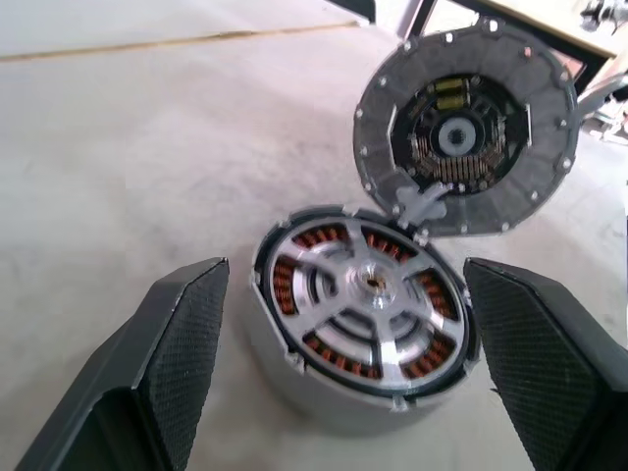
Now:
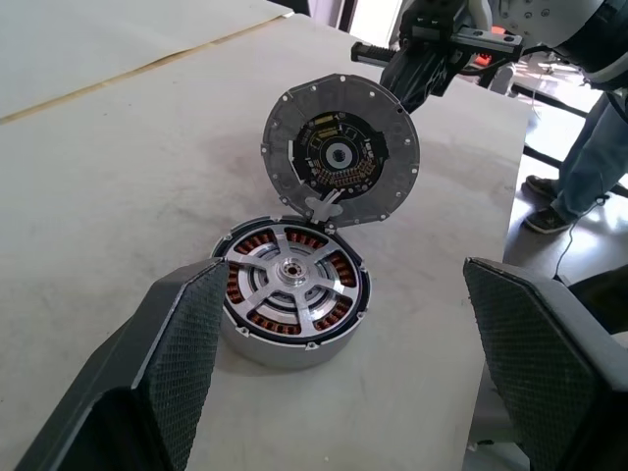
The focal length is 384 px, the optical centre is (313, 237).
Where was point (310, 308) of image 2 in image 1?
[396, 343]
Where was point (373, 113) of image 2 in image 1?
[521, 79]
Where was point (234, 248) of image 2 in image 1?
[291, 240]
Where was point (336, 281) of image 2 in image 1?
[431, 309]
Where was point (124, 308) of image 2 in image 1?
[124, 297]
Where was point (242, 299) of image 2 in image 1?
[296, 312]
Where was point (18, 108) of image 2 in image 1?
[56, 48]
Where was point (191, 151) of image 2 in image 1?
[246, 126]
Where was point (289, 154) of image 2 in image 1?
[390, 127]
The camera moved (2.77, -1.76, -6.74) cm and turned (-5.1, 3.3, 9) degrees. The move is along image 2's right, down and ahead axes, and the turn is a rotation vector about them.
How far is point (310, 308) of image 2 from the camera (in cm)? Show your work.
Same point in image 1: (396, 343)
Lens distortion: small
Without the rotation = (396, 343) rotated by (5.1, -3.3, -9) degrees = (384, 294)
Shift in x = 384 - 310 = 74 px
Pixels from centre = 384 - 313 = 71 px
Depth = (focal length * move right - pixels from centre * move ahead) / shift = (384 * 2.77 - 71 * (-6.74)) / 74 = (1063.68 - (-478.54)) / 74 = 1542.22 / 74 = 20.8 cm
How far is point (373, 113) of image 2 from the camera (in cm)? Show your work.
Same point in image 1: (521, 79)
Lens distortion: small
Without the rotation = (521, 79) rotated by (5.1, -3.3, -9) degrees = (472, 13)
Shift in y = 13 - 113 = -100 px
Pixels from centre = 13 - 237 = -224 px
Depth = (focal length * move down - pixels from centre * move ahead) / shift = (384 * (-1.76) - (-224) * (-6.74)) / (-100) = (-675.84 - 1509.76) / (-100) = -2185.6 / (-100) = 21.9 cm
